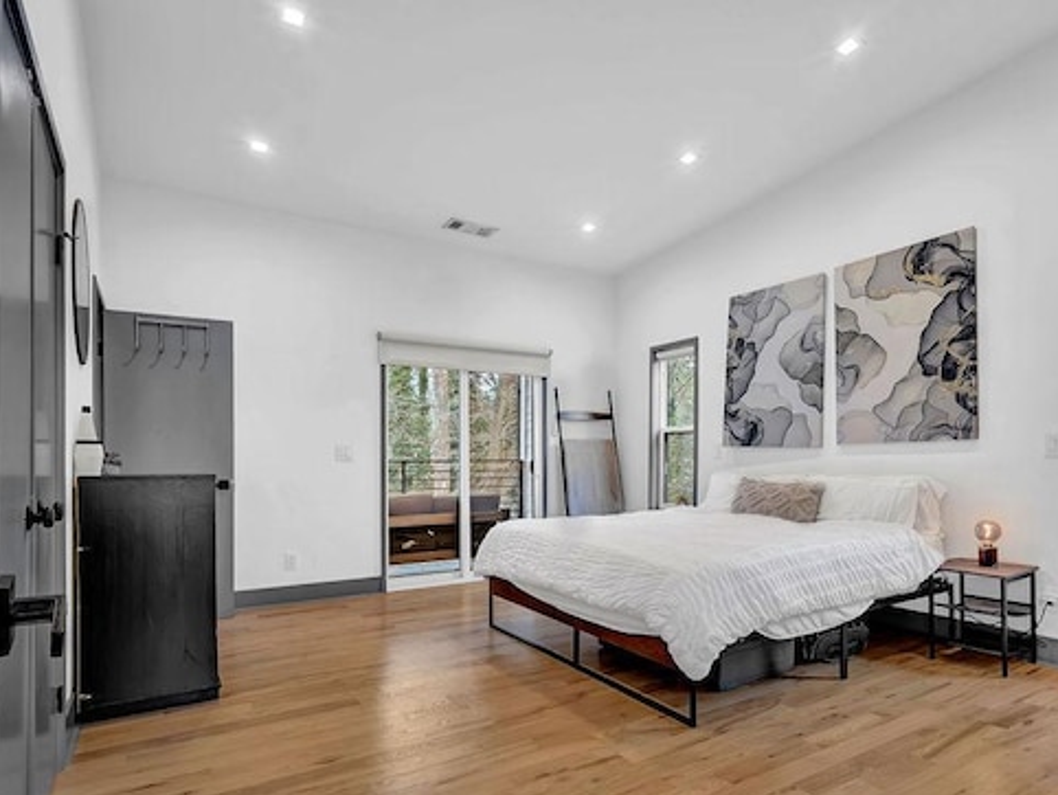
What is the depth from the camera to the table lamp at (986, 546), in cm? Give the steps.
Opposite edges: (988, 519), (988, 567)
True size across the line of sight ≈ 26.2 cm
Size in the image = 567 - 519 = 48 px
Focal length ≈ 650 px
Depth = focal length · true size / size in the image = 650 · 26.2 / 48 = 354.8 cm
